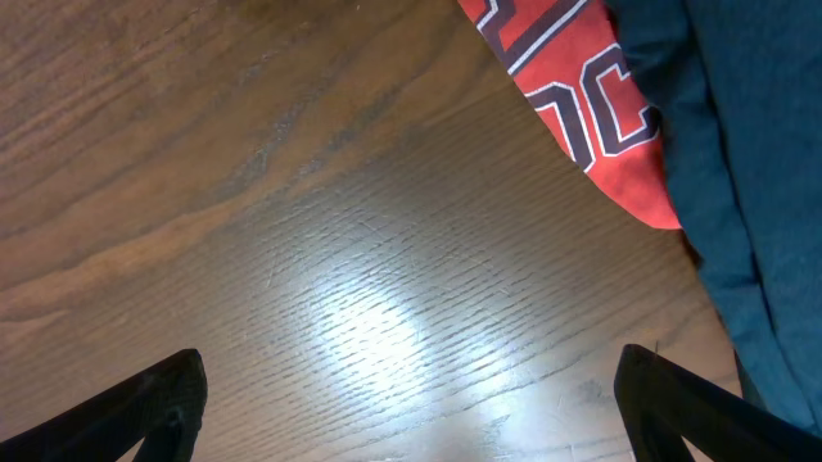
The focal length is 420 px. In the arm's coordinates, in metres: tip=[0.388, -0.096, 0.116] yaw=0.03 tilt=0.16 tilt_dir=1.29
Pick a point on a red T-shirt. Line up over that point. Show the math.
Red T-shirt: at (549, 36)
Going straight down, the gripper lands at: (396, 229)
Offset right in the image ≈ 0.065 m
Offset up in the image ≈ 0.091 m
Image right, in the arm's axes = (cos(yaw), sin(yaw)) = (cos(0.03), sin(0.03)) = (1.000, 0.030)
Image up, in the arm's axes = (-sin(yaw), cos(yaw)) = (-0.030, 1.000)
Move = offset right × image right + offset up × image up = 0.065 × (1.000, 0.030) + 0.091 × (-0.030, 1.000) = (0.062, 0.093) m
Goal = tip + move = (0.388, -0.096) + (0.062, 0.093) = (0.450, -0.003) m
Distance to move = √(0.062² + 0.093²) = 0.112 m
Lined up already (within 0.02 m)? 0.112 ≥ 0.02, so no
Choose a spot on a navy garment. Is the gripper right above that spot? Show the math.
Navy garment: at (723, 55)
Going straight down, the gripper lands at: (396, 229)
Offset right in the image ≈ 0.122 m
Offset up in the image ≈ 0.080 m
Image right, in the arm's axes = (cos(yaw), sin(yaw)) = (cos(0.03), sin(0.03)) = (1.000, 0.030)
Image up, in the arm's axes = (-sin(yaw), cos(yaw)) = (-0.030, 1.000)
Move = offset right × image right + offset up × image up = 0.122 × (1.000, 0.030) + 0.080 × (-0.030, 1.000) = (0.120, 0.084) m
Goal = tip + move = (0.388, -0.096) + (0.120, 0.084) = (0.508, -0.012) m
Distance to move = √(0.120² + 0.084²) = 0.146 m
Lined up (within 0.02 m)? 0.146 ≥ 0.02, so no
